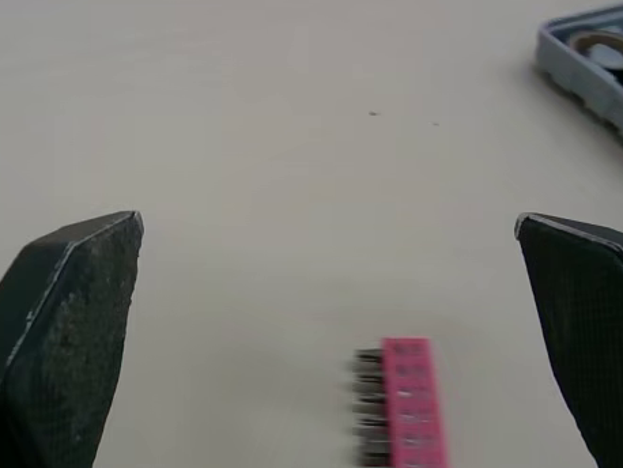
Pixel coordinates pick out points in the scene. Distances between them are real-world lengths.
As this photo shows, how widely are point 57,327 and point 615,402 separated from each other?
0.233ft

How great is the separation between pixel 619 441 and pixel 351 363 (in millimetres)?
108

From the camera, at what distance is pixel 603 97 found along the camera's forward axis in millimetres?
264

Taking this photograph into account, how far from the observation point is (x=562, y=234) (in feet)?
0.279

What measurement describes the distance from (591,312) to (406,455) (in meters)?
0.087

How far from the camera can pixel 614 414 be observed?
0.069 meters

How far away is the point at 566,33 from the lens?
1.009 feet

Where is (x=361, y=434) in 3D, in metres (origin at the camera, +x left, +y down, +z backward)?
(-0.014, 0.059, -0.154)

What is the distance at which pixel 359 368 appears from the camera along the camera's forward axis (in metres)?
0.170

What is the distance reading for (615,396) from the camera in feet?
0.225

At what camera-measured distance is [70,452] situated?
6.5 centimetres

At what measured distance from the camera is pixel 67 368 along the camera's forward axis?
65 mm

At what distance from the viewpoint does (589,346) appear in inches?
2.94

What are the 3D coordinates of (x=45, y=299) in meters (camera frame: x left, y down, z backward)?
(0.031, 0.008, -0.062)

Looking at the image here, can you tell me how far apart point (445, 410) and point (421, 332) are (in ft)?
0.091

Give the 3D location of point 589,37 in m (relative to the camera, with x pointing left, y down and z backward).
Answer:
(-0.153, -0.108, -0.301)

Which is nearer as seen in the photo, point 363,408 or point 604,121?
point 363,408

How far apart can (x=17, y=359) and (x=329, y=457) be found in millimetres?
113

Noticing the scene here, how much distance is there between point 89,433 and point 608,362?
70 millimetres
